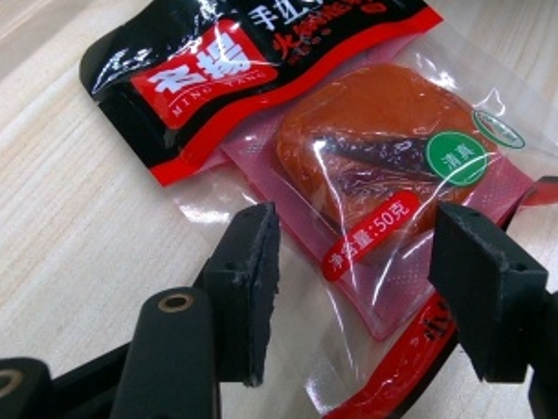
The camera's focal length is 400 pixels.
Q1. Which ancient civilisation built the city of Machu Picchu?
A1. Machu Picchu was built by the Inca.

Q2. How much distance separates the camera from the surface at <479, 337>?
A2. 6.7 centimetres

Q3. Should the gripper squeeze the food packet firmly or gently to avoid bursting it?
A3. Gently

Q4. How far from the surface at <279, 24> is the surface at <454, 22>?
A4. 7.5 centimetres

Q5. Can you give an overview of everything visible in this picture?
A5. A sealed food packet with a black and red top and a clear window lies on a pale surface, showing a brown piece of food inside. Part of another red and black packet pokes out beneath it. Two black gripper fingers reach in from the bottom of the view.

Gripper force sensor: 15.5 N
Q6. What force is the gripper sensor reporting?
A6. 15.5 N

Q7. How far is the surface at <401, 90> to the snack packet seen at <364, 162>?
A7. 2.7 centimetres

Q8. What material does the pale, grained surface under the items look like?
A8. Wood

